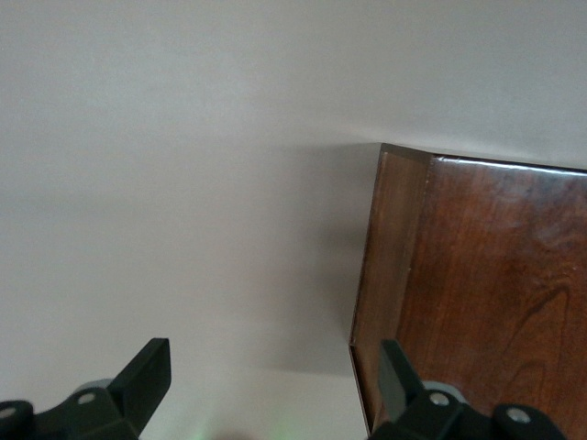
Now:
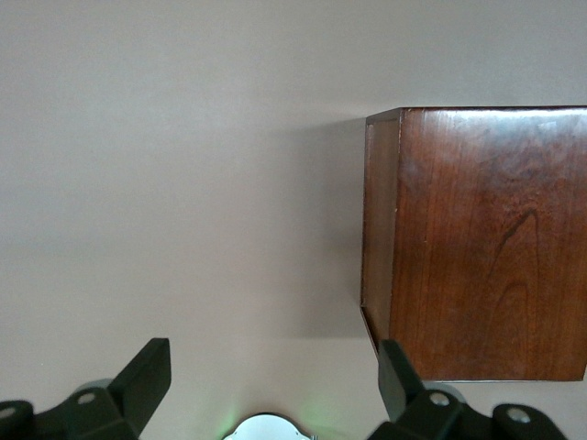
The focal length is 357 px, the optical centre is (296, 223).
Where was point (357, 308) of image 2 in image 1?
[345, 346]
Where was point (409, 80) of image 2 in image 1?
[435, 107]
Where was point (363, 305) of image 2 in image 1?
[353, 344]
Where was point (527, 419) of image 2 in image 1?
on the gripper
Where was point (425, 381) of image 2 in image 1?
on the gripper
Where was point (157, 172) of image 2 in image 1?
[140, 176]
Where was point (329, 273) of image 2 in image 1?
[320, 306]
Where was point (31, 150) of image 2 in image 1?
out of view
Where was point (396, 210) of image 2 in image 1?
[410, 270]
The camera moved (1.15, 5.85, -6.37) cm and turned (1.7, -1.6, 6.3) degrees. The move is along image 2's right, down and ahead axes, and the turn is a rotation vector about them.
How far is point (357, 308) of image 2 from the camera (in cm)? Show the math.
In image 1: (345, 346)
Lens distortion: small
Corrected for the turn = (345, 346) rotated by (-1.7, 1.6, -6.3) degrees = (370, 352)
Shift in y = 352 - 308 = 44 px
Pixels from centre = 352 - 223 = 129 px
Depth = (focal length × move down - pixels from centre × move ahead) / shift = (357 × 5.85 - 129 × (-6.37)) / 44 = (2088.45 - (-821.73)) / 44 = 2910.18 / 44 = 66.1 cm
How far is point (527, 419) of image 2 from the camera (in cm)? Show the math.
In image 1: it moves with the camera, so can't triangulate
Depth by eye ≈ 9.3 cm
